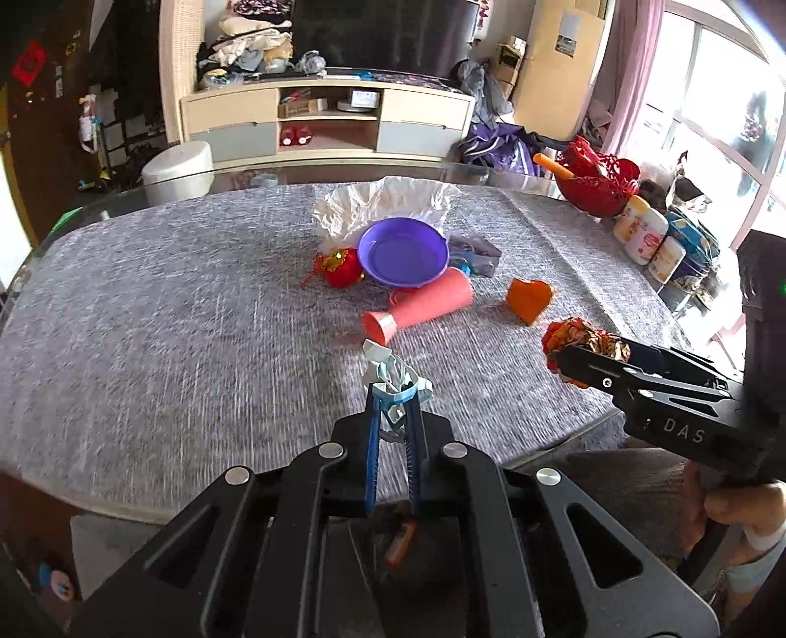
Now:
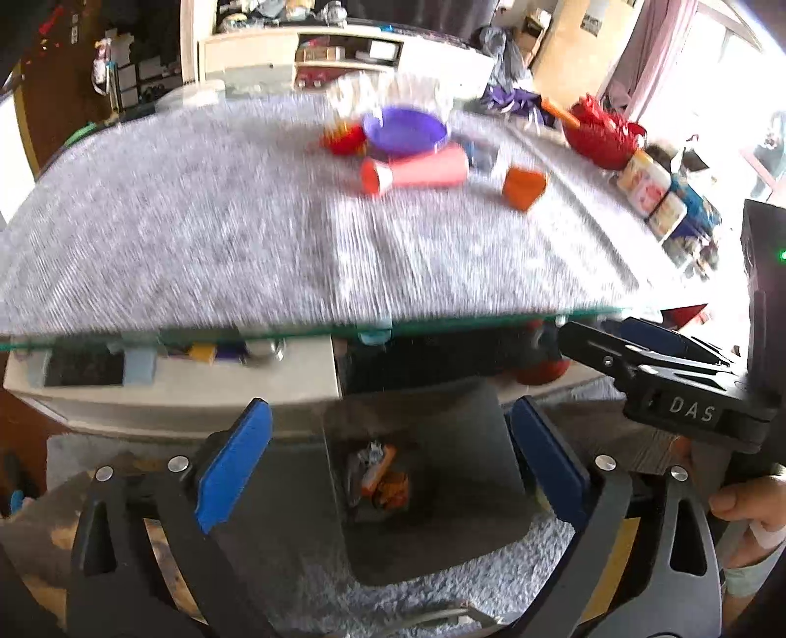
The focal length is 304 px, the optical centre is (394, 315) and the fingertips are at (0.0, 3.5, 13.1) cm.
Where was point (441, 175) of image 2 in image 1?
[445, 305]
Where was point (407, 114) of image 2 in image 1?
[402, 229]
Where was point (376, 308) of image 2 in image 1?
[396, 486]
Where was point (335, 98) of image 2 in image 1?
[325, 219]
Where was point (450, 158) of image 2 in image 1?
[453, 280]
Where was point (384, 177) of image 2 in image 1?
[388, 328]
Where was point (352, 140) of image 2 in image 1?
[348, 272]
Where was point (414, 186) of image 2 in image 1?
[418, 324]
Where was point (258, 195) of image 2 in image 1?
[262, 355]
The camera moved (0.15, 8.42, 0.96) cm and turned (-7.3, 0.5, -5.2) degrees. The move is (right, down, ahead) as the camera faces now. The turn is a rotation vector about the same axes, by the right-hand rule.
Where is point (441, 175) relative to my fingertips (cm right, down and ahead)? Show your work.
Same point in image 1: (445, 305)
Lens distortion: too large to triangulate
Estimated depth ≈ 23.2 cm
Right of the camera ≈ 3.9 cm
Down from the camera ≈ -11.7 cm
Offset = (right, down, depth) − fingertips = (3.9, -11.7, 23.2) − (0.0, 3.5, 13.1) = (3.9, -15.2, 10.1) cm
Is that point where the fingertips would close? no
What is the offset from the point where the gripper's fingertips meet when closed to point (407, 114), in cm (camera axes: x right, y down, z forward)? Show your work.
Same point in image 1: (402, 229)
Lens distortion: too large to triangulate
Estimated depth ≈ 24.9 cm
Right of the camera ≈ 1.3 cm
Down from the camera ≈ -19.7 cm
Offset = (right, down, depth) − fingertips = (1.3, -19.7, 24.9) − (0.0, 3.5, 13.1) = (1.3, -23.2, 11.8) cm
Is that point where the fingertips would close? no
